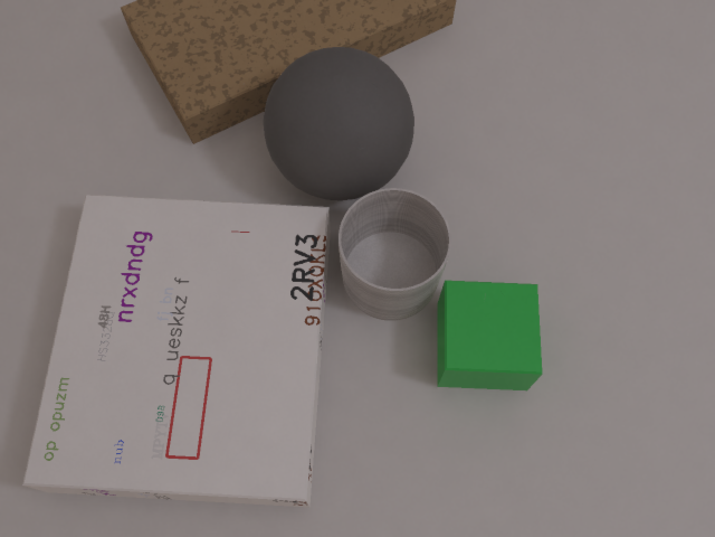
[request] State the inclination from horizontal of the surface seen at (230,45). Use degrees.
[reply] 0 deg
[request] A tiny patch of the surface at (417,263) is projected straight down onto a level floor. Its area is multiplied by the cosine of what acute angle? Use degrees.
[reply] 0 deg
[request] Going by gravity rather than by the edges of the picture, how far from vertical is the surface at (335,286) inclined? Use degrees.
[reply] 90 deg
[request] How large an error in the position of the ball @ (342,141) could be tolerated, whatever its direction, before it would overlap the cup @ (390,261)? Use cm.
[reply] 0.7 centimeters
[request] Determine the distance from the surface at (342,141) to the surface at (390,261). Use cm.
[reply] 6.5 centimeters
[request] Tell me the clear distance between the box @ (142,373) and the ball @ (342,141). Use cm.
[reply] 0.5 centimeters
